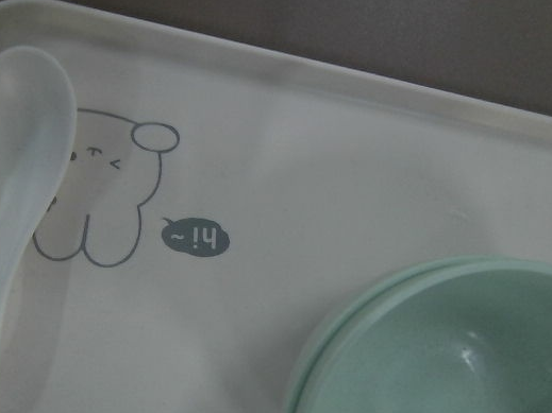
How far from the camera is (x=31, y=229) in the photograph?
0.601 ft

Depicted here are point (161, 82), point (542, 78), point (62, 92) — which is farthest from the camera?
point (542, 78)

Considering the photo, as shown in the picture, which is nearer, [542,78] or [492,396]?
[492,396]

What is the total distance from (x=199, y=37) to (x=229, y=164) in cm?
5.2

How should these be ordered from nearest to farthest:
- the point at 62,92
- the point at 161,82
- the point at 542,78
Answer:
1. the point at 62,92
2. the point at 161,82
3. the point at 542,78

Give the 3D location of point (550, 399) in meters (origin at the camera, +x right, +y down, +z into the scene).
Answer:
(0.107, 0.075, 0.194)

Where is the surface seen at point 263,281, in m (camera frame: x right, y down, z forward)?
(-0.006, 0.033, 0.213)

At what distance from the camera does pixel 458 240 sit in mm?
226

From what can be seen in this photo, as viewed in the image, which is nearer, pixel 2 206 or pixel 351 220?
pixel 2 206

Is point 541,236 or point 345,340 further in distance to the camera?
point 541,236

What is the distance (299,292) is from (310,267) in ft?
0.040

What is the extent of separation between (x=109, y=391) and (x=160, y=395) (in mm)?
21

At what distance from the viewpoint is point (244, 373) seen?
0.702ft

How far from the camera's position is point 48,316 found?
0.198m

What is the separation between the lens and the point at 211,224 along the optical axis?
20.8 cm

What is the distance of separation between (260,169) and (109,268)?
0.247 feet

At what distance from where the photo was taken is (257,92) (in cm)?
20.8

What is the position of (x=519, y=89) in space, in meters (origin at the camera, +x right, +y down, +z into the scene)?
(0.110, -0.053, 0.229)

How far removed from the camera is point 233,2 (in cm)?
20.6

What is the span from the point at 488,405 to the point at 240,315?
0.351ft

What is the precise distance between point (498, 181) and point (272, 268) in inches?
4.33

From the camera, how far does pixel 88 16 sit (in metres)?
0.190

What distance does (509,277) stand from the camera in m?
0.184
